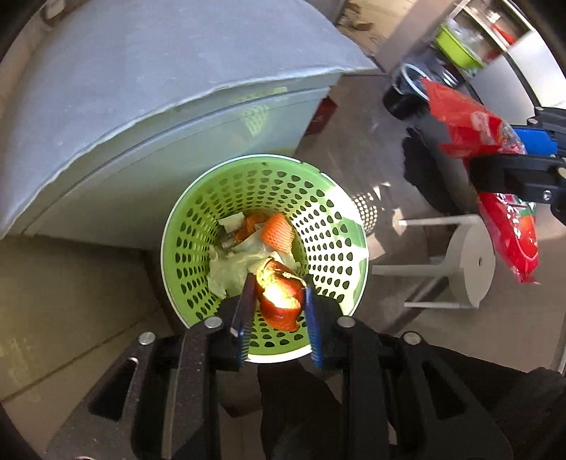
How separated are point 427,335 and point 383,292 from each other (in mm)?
295

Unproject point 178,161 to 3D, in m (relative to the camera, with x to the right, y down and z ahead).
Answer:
(-0.103, -0.072, 0.201)

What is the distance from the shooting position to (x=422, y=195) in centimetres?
98.7

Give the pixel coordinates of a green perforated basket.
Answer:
(184, 212)

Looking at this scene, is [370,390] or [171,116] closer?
[370,390]

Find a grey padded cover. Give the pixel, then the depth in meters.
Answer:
(159, 71), 0.094 meters

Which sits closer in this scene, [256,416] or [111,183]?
[111,183]

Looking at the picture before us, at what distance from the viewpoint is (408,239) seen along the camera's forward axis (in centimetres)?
93.3

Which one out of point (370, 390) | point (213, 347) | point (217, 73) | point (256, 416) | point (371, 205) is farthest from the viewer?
point (371, 205)

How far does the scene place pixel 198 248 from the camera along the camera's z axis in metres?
0.365

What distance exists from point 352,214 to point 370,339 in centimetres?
23.5

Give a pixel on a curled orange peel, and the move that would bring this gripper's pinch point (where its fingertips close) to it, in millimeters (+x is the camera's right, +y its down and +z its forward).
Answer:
(281, 304), offset (1, -1, -34)

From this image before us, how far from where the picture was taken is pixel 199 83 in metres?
0.098

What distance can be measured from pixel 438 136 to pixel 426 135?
9.6 cm

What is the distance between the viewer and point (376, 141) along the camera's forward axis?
0.973 metres

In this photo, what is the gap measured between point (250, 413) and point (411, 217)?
3.858 ft

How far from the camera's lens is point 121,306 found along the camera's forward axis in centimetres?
41.1

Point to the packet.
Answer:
(509, 226)

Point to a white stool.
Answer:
(470, 262)

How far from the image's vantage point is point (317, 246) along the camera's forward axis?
1.341ft

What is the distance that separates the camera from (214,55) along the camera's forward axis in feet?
0.334

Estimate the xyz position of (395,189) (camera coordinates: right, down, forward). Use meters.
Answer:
(0.579, -0.207, 0.956)
